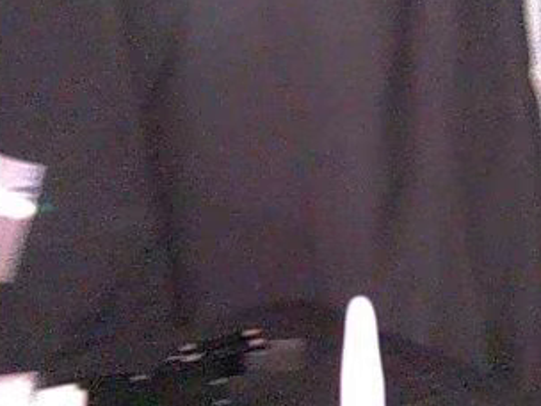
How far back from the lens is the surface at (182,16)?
807mm
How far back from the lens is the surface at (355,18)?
854mm
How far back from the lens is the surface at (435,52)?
866mm
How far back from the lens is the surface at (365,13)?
854mm
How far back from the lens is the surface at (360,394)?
150mm
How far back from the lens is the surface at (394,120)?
881mm
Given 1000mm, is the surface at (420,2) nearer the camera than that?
yes
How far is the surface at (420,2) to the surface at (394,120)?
150mm
